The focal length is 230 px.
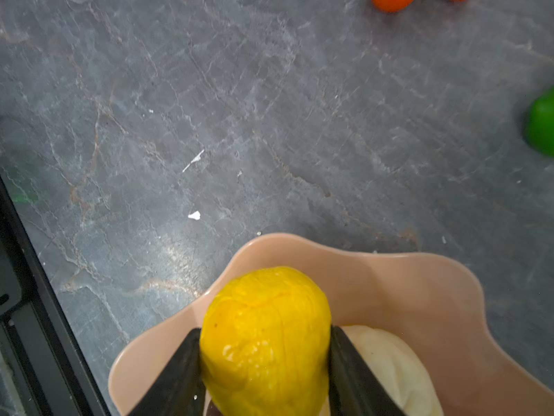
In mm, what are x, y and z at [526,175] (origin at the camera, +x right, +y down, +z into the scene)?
(192, -23, 191)

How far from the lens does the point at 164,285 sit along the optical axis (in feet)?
0.616

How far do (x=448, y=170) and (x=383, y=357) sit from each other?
148 mm

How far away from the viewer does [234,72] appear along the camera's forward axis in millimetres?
204

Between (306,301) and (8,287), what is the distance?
25.1cm

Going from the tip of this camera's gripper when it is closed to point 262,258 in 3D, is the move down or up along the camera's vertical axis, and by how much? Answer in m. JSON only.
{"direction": "up", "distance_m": 0.024}

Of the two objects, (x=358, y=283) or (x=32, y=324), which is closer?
(x=358, y=283)

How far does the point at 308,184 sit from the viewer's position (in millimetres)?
193

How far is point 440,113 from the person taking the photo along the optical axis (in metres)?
0.197

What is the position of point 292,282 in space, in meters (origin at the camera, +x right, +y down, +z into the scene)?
(0.006, 0.026, 0.087)

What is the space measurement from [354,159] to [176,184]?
151 millimetres

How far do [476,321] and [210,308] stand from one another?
140 mm

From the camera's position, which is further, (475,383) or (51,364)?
(51,364)

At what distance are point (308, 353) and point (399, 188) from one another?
15.7cm

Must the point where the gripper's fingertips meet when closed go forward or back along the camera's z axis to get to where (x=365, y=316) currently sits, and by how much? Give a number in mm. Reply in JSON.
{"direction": "forward", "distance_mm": 61}

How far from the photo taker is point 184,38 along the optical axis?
20.8cm

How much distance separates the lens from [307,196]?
19.3 centimetres

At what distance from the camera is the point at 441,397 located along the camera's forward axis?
0.154 metres

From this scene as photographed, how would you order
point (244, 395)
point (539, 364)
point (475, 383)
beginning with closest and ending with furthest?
1. point (244, 395)
2. point (475, 383)
3. point (539, 364)

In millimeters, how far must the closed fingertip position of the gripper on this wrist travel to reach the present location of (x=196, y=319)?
62

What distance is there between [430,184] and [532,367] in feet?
0.458

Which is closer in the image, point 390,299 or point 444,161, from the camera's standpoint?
point 390,299

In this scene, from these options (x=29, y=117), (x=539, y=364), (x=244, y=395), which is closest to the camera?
(x=244, y=395)

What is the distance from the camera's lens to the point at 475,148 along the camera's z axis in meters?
0.194

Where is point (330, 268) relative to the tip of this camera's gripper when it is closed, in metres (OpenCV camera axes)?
(0.038, -0.016, 0.048)

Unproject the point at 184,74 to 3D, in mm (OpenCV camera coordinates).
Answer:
(-84, -113, 205)

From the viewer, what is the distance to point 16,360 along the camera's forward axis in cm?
18.2
